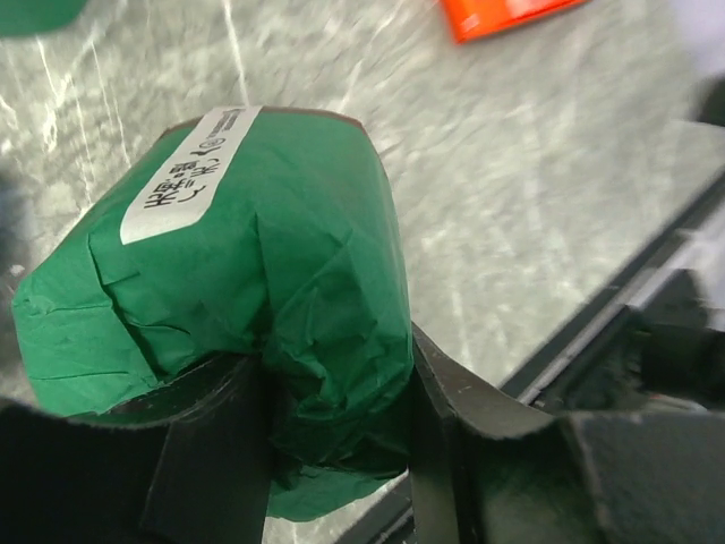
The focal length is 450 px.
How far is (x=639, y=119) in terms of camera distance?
16.54 inches

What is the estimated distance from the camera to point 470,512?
2.41 inches

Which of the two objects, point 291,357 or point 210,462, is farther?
point 291,357

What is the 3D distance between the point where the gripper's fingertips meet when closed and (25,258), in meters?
0.20

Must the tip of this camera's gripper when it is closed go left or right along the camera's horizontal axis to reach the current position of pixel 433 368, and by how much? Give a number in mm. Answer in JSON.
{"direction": "right", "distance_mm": 22}

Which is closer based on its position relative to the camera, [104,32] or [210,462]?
[210,462]

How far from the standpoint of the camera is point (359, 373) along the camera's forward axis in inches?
3.80

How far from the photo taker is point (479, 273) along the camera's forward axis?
348 mm

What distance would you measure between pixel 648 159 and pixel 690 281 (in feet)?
0.42

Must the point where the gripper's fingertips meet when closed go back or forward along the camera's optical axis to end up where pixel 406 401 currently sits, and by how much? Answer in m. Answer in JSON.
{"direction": "back", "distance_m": 0.046}

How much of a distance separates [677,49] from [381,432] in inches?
20.97

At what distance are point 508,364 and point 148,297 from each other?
31.6 centimetres

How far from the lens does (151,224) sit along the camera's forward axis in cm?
9.4

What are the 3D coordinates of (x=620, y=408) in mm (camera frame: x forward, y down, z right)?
(391, 119, 231)

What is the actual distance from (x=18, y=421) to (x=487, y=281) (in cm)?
34.0

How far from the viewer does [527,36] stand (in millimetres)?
369

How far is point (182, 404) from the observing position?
0.251 feet

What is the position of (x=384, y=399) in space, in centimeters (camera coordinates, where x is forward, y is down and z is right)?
(10.0, 2.8, 0.5)

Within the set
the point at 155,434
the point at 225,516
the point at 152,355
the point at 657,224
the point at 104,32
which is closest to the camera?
the point at 155,434

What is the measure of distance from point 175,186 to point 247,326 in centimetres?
3.8

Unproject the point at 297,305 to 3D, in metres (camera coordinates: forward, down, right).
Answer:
(0.092, 0.006, -0.013)

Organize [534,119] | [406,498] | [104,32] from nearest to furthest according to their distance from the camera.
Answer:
1. [104,32]
2. [406,498]
3. [534,119]

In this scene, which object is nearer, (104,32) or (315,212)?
(315,212)

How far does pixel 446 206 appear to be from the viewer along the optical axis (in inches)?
13.28

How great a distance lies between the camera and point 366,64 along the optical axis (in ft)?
1.03

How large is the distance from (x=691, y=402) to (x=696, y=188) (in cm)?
22.7

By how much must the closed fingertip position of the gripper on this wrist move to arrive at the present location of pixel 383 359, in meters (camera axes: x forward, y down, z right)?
(-0.052, 0.001, 0.011)
